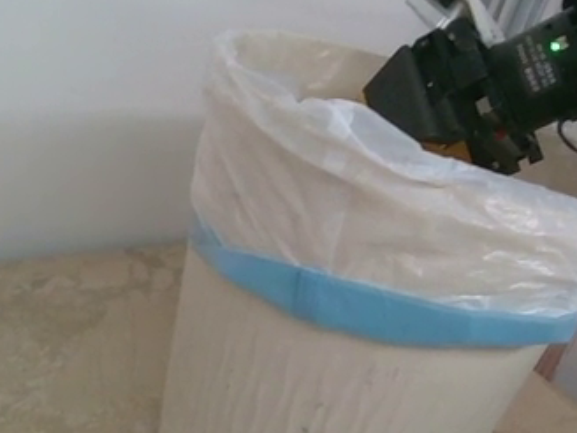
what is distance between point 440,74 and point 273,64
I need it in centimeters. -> 13.0 centimeters
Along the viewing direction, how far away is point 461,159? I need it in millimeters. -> 432 millimeters
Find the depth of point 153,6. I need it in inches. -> 26.3 inches
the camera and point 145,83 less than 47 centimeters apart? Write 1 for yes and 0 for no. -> 0
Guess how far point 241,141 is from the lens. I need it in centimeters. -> 33.8 centimeters
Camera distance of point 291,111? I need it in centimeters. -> 30.5 centimeters
